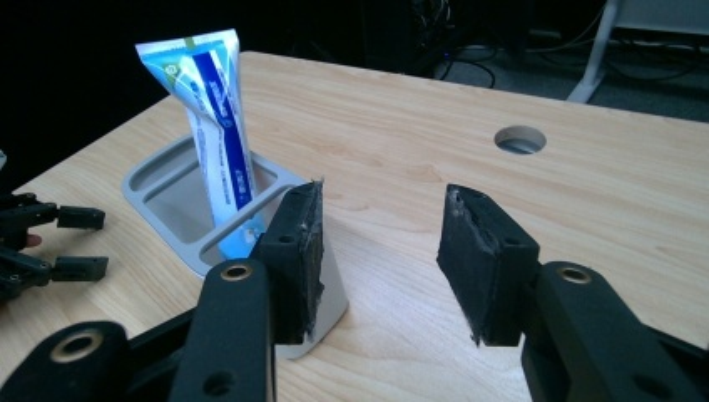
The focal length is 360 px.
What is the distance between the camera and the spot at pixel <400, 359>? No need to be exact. 245 mm
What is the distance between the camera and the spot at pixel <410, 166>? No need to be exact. 374 mm
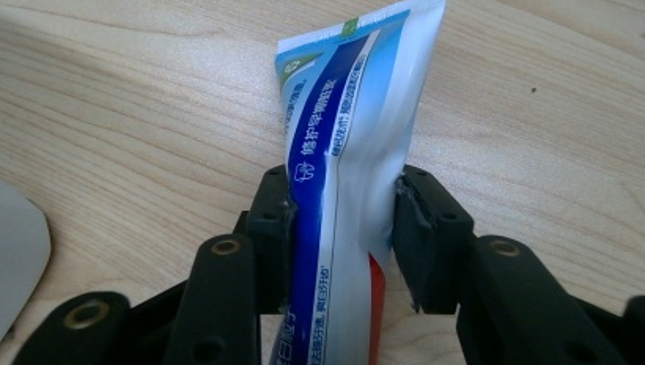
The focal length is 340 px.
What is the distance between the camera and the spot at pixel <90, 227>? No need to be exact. 116 mm
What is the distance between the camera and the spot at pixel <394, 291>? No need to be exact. 117 mm
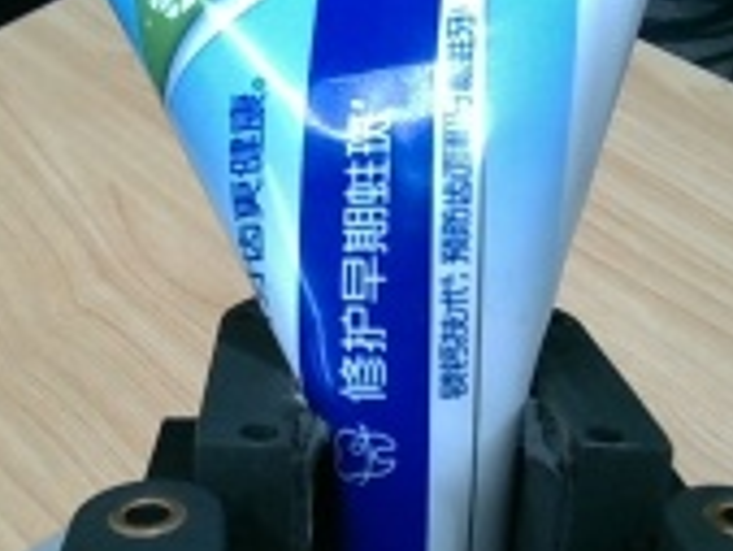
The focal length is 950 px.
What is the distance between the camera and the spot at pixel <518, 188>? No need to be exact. 80 mm
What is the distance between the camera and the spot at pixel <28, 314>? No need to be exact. 353 mm
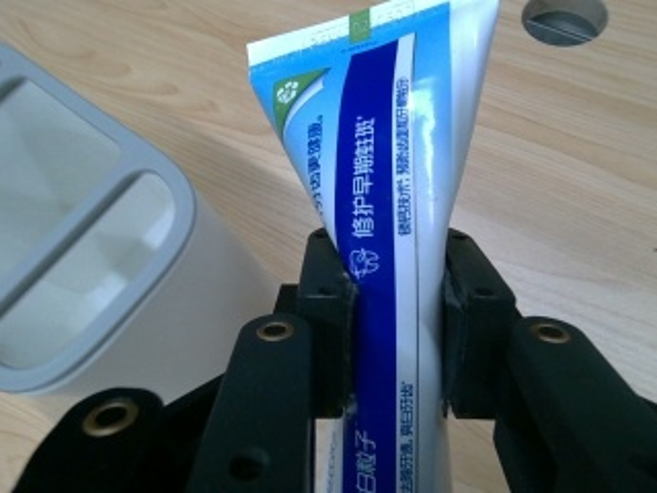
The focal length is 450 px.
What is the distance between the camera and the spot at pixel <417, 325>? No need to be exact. 80 mm
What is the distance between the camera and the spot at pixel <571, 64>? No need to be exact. 251 mm
